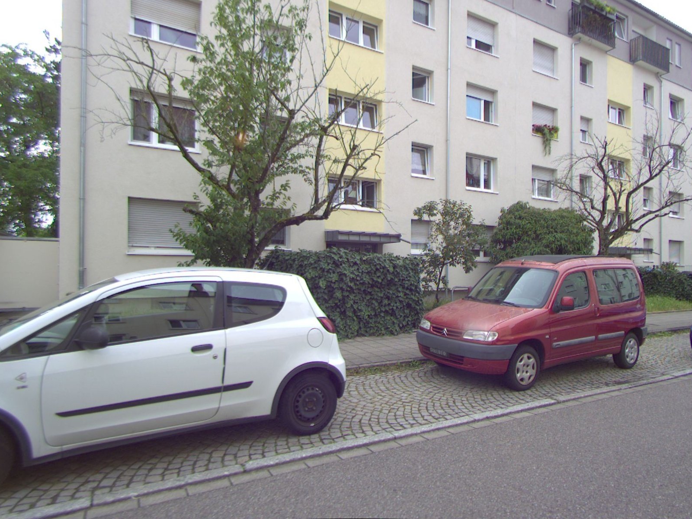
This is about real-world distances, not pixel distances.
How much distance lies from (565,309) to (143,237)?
34.0 feet

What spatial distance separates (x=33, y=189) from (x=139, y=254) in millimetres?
23284

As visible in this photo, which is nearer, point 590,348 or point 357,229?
point 590,348

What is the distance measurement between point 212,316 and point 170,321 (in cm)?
111

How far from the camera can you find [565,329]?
5892mm

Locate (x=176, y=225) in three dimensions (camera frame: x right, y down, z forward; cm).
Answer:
(-471, -90, 1204)

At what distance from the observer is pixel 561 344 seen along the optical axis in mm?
5945

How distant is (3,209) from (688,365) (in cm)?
3695

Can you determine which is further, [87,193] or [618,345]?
[87,193]

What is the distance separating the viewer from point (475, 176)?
19.8 metres

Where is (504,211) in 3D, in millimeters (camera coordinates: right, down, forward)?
(6026, -1736, 15984)

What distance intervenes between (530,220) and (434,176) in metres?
3.82

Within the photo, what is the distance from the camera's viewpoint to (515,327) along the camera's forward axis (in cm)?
542

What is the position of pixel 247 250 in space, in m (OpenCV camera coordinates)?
(-2.25, -0.20, 9.85)

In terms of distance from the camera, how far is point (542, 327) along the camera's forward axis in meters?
5.66

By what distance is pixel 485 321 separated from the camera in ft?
17.7

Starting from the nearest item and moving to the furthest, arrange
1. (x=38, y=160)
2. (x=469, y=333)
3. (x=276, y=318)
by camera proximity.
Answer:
(x=276, y=318) < (x=469, y=333) < (x=38, y=160)

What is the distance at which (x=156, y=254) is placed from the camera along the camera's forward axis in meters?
11.6

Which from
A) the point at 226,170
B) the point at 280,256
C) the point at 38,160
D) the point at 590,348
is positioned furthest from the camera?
the point at 38,160

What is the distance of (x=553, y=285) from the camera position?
232 inches

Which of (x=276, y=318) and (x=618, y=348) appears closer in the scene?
(x=276, y=318)

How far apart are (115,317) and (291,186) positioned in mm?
9332

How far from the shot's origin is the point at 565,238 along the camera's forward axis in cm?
1475
